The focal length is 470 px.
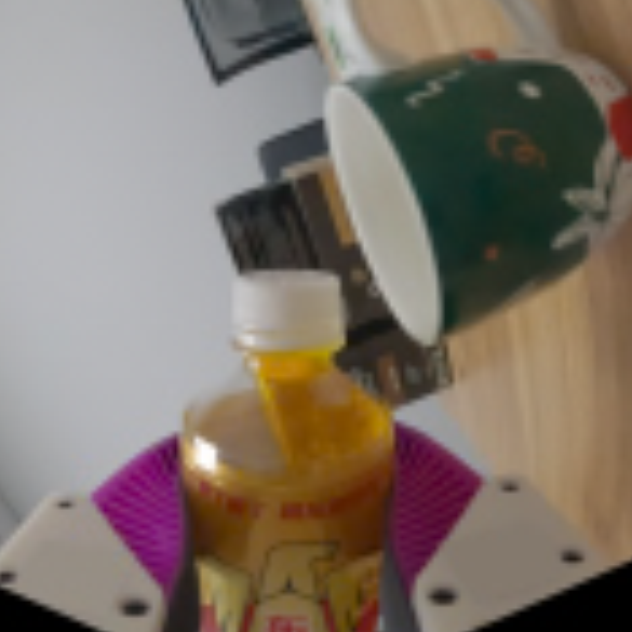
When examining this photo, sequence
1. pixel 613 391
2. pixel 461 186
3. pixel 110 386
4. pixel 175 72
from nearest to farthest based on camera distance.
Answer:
pixel 461 186 → pixel 613 391 → pixel 175 72 → pixel 110 386

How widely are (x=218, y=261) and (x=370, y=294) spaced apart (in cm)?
126.5

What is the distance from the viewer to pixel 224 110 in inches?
57.77

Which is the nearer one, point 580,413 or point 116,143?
point 580,413

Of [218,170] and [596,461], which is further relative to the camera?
[218,170]

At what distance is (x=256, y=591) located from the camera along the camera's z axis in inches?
4.13

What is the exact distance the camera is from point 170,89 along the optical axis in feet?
4.65

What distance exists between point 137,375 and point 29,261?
596 mm

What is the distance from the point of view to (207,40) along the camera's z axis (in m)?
1.10

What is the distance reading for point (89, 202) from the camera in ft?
4.90

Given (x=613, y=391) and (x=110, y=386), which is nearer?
(x=613, y=391)

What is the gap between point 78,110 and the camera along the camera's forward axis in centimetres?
139.1

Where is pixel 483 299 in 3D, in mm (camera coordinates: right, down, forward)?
(44, -3, 118)

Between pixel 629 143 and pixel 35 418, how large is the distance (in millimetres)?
2102

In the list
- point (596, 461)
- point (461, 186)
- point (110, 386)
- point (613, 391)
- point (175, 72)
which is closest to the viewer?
point (461, 186)

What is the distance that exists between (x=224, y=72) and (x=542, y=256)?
1245mm

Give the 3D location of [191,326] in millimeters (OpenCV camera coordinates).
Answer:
(-447, 47, 1676)

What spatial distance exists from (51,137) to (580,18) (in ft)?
5.67

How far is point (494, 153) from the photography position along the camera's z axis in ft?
0.34

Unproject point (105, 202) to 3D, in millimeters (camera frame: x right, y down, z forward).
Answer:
(-738, -379, 1503)

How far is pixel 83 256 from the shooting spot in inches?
60.95

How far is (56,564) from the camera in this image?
7.1 centimetres

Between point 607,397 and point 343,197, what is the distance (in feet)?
0.88
